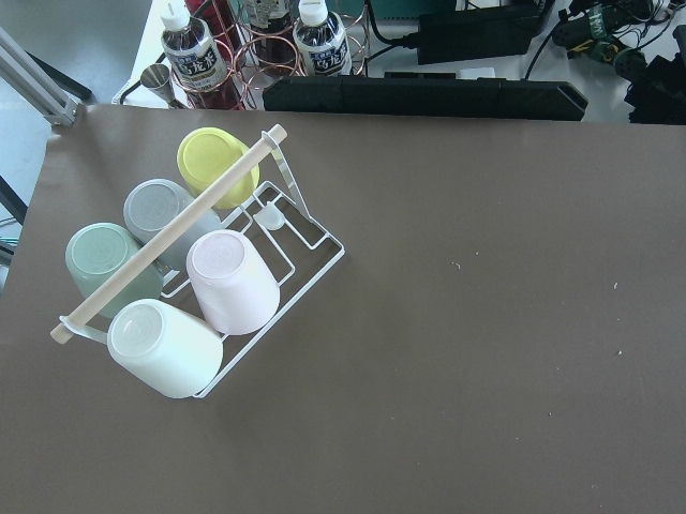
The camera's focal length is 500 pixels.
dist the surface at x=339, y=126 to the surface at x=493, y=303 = 28.5 centimeters
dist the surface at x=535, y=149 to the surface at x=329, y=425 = 39.3 centimeters
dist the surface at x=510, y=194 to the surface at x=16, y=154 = 179.1 centimeters
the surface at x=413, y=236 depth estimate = 56.8 centimeters
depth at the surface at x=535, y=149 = 58.9 centimeters
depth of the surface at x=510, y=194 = 57.4 centimeters
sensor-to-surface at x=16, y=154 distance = 173.4 centimeters
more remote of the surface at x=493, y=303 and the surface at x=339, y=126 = The surface at x=339, y=126
